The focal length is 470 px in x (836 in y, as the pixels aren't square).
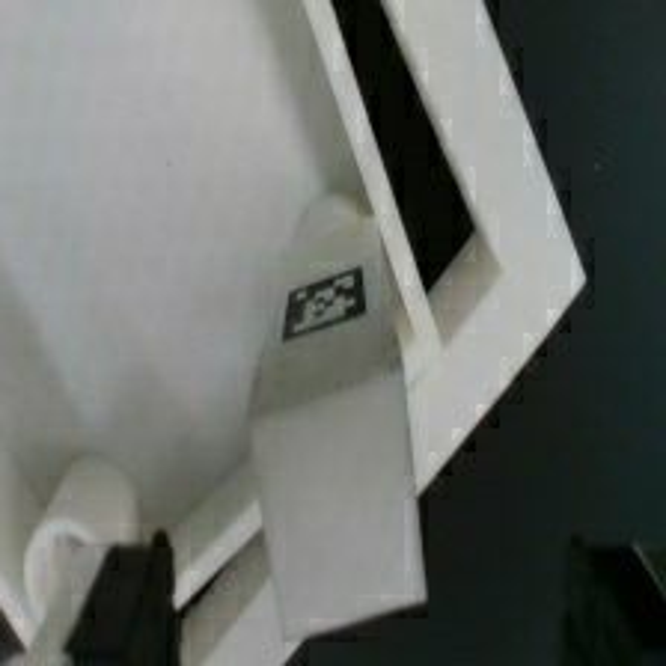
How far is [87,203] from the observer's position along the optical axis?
16.5 centimetres

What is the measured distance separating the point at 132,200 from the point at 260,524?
7.8 cm

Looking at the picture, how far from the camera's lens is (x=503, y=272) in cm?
14.9

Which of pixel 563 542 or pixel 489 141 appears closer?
pixel 489 141

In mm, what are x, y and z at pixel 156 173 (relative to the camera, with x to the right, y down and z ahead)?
(-63, -30, 164)

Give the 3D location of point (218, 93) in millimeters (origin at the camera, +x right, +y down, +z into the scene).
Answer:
(-40, -45, 159)

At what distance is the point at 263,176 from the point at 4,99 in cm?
8.7

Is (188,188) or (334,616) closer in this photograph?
(334,616)

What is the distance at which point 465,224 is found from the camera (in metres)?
0.17

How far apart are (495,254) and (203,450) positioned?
117 millimetres

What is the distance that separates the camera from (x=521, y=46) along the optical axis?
6.38 inches

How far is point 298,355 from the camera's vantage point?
97 millimetres

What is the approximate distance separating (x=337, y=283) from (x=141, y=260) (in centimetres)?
9.0

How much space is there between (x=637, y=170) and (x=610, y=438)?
2.46 inches

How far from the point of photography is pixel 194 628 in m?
0.18

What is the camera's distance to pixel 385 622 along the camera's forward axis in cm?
21.1

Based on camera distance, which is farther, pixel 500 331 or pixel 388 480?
pixel 500 331

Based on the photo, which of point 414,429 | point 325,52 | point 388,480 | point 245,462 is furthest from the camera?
point 245,462

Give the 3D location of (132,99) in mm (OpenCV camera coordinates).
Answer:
(-69, -43, 158)

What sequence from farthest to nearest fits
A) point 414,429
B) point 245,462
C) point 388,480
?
point 245,462, point 414,429, point 388,480

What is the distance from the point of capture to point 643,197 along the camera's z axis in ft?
0.57

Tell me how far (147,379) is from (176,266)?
29mm

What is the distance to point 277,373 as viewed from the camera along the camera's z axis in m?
0.09
